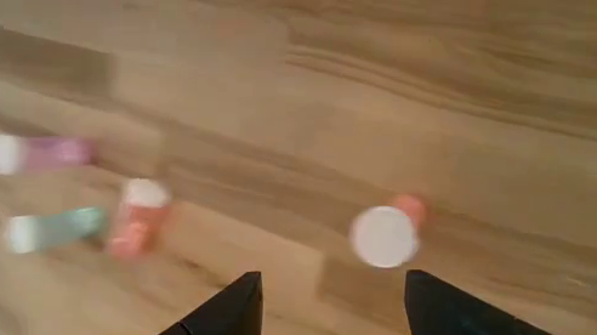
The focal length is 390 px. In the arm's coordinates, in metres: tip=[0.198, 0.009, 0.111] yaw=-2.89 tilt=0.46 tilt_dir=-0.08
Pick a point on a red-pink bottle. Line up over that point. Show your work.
Red-pink bottle: pixel (382, 234)
Where the gripper would land: (395, 230)
Gap right in the picture ≈ -0.005 m
Gap up in the picture ≈ -0.003 m
Picture right, in the arm's axes = (cos(yaw), sin(yaw)) = (cos(-2.89), sin(-2.89)) = (-0.969, -0.249)
Picture up, in the arm's axes = (-sin(yaw), cos(yaw)) = (0.249, -0.969)
Move = gap right × picture right + gap up × picture up = -0.005 × (-0.969, -0.249) + (-0.003) × (0.249, -0.969) = (0.004, 0.004) m
New position = tip + move = (0.198, 0.009) + (0.004, 0.004) = (0.202, 0.013) m
Distance to move = √(0.004² + 0.004²) = 0.006 m
Lined up before moving (within 0.02 m)? 0.006 < 0.02, so yes
